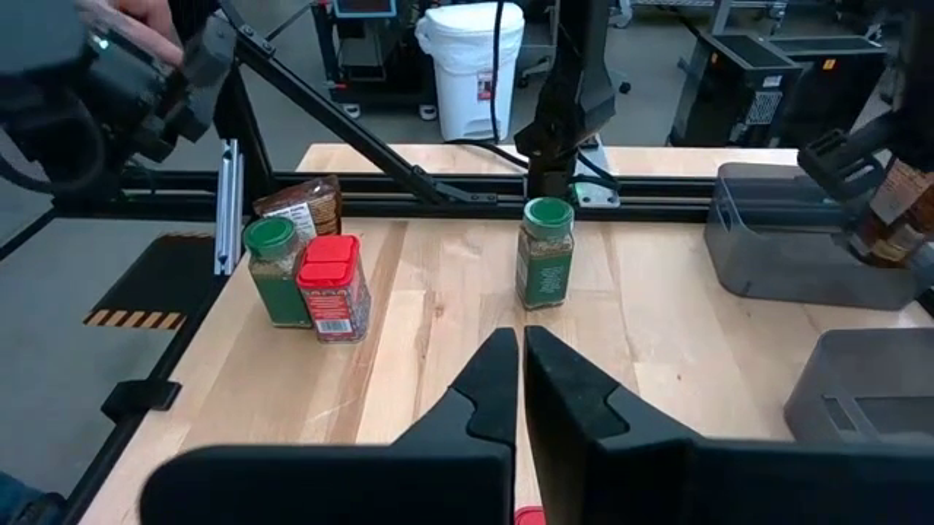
Q: What is the position of the brown packet in cm, measured from the camera along the axes x forward, y right, z down?
A: (43.8, -15.1, -5.7)
Q: How many cm is the green-lidded jar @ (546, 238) from the camera along each axis? The axes are x forward, y right, z down; give signed x, y, z.
A: (41.6, 6.8, -2.3)
